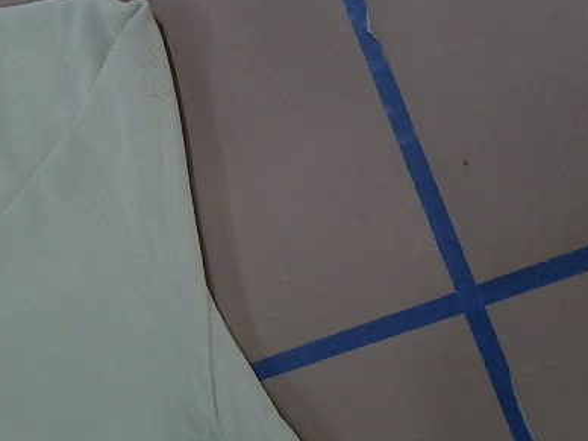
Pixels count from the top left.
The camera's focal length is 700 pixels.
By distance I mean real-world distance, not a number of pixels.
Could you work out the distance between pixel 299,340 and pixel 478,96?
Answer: 14.6 centimetres
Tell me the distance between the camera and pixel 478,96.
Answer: 30.9 centimetres
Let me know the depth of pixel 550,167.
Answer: 29.9 centimetres
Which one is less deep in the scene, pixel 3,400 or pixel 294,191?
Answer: pixel 294,191
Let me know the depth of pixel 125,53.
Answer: 37.1 centimetres
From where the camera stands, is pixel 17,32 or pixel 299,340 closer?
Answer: pixel 299,340
